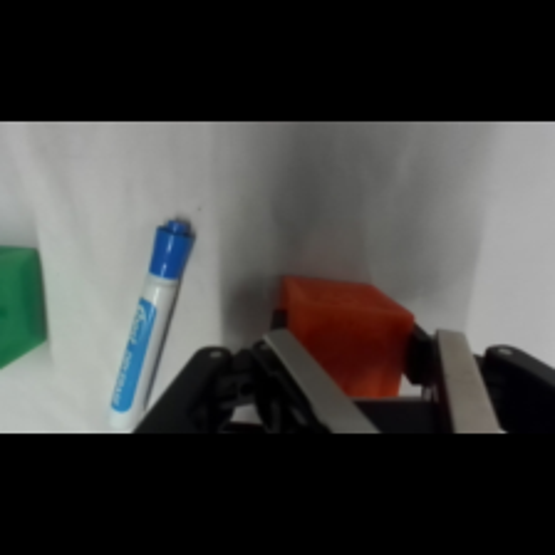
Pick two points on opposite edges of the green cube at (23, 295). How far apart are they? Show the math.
Actual size ≈ 5.4 cm
Edges: (23, 249), (23, 353)
Apparent size = 353 − 249 = 104 px
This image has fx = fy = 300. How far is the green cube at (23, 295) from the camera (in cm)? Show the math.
Distance from the camera = focal length × actual size / apparent size = 300 × 5.4 / 104 = 15.6 cm
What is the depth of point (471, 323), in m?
0.179
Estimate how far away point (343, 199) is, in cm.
16.1
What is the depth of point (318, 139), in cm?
15.4
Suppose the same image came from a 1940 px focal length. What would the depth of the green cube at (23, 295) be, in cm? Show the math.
Distance from the camera = focal length × actual size / apparent size = 1940 × 5.4 / 104 = 100.7 cm
